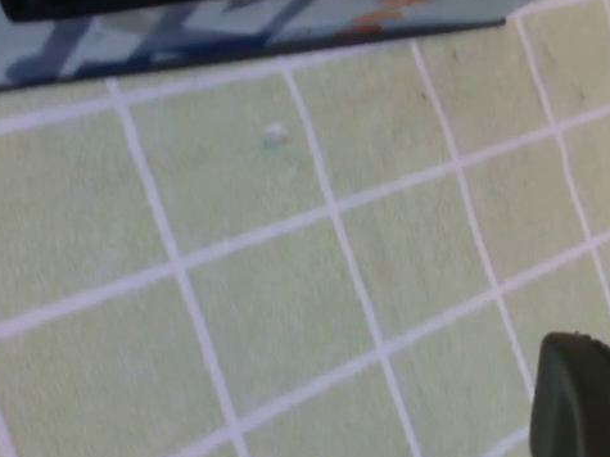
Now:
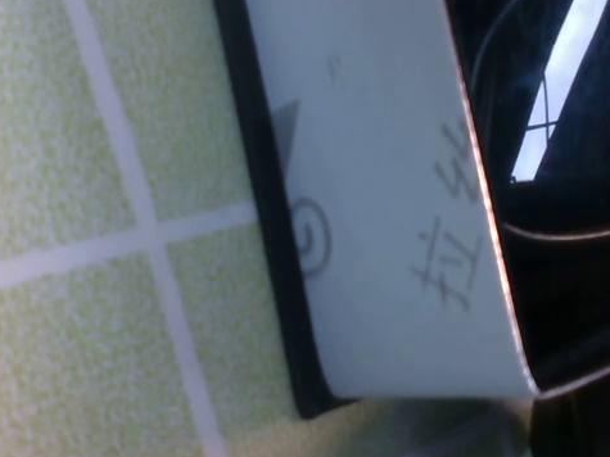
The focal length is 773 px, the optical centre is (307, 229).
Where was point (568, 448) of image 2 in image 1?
on the gripper
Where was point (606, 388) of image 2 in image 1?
on the gripper
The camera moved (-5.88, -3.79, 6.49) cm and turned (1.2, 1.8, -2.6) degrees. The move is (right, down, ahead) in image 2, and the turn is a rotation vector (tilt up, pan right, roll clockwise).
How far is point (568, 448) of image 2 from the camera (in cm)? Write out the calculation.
Match in image 1: it moves with the camera, so can't triangulate
Estimated depth ≈ 10.4 cm
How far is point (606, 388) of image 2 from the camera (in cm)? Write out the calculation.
Match in image 1: it moves with the camera, so can't triangulate
Estimated depth ≈ 9.3 cm
